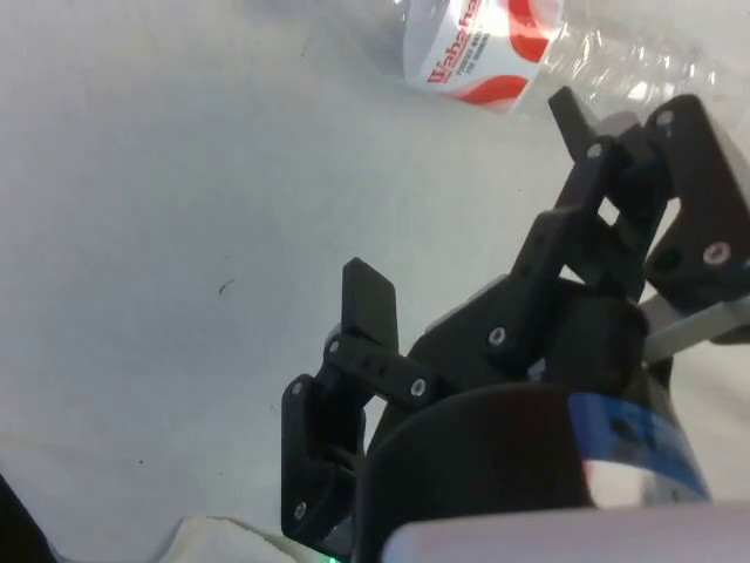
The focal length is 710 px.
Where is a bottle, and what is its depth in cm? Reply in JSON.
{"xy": [498, 55], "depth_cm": 30.0}
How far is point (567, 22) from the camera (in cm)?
35.9
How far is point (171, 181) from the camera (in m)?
0.412
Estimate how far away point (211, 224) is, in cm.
43.4
